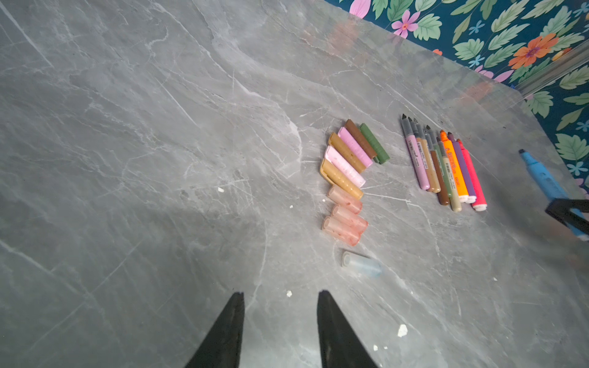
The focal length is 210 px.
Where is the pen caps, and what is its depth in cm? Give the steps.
Pixel: (346, 166)
Edges: (326, 149), (362, 186)
Size in pixels = sqrt((362 - 326)^2 + (186 - 149)^2) = 52 px
True size: about 5.7 cm
Distance = focal length * true size / size in pixels = 210 * 5.7 / 52 = 23.0 cm
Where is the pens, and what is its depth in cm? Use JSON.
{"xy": [446, 169], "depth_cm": 31.0}
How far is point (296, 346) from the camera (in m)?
0.16
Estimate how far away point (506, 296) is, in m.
0.26
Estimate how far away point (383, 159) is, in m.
0.27
